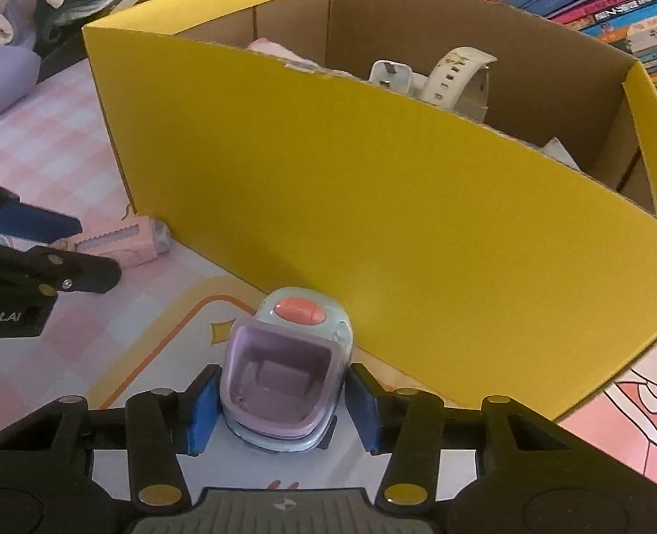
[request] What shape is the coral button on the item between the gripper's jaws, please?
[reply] A rounded oval
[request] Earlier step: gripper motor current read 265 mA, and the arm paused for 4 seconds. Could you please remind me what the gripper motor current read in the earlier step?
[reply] 265 mA
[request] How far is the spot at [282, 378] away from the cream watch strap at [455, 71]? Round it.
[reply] 18 centimeters
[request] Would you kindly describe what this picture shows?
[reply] A black and blue gripper reaches around a small purple and pale blue plastic item beside a large open yellow cardboard box, with a pink item near another gripper on the left and a pink checked surface below.
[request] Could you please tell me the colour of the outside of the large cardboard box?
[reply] The outside of the large cardboard box is yellow.
